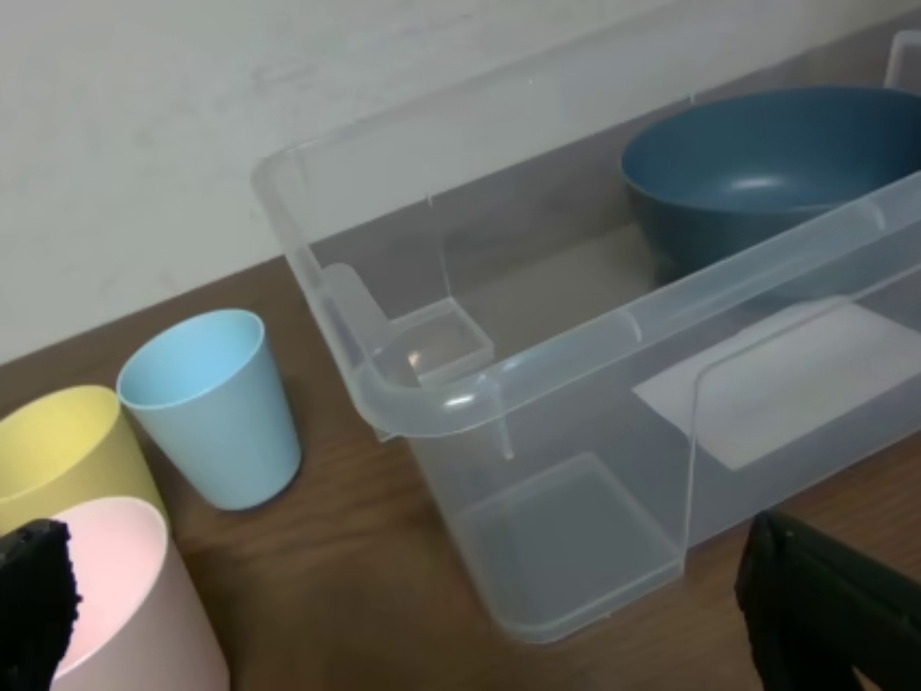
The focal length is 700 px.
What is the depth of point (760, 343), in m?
0.21
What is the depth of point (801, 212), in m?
0.31
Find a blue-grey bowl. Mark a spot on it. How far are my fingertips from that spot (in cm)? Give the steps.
Where the fingertips would meet: pixel (385, 552), depth: about 9.5 cm
Blue-grey bowl: pixel (758, 160), depth: about 45.1 cm
Forward = object depth - fingertip depth = 45.1 - 9.5 = 35.6 cm
Right of the fingertips: about 23.8 cm
Down from the fingertips: about -12.8 cm
Straight-line distance = sqrt(forward^2 + right^2 + down^2) = sqrt(35.6^2 + 23.8^2 + (-12.8)^2) = 44.7 cm
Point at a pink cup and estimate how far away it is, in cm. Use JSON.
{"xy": [145, 646], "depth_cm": 21.8}
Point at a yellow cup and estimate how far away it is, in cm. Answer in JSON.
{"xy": [69, 474], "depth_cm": 29.2}
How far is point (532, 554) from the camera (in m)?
0.23
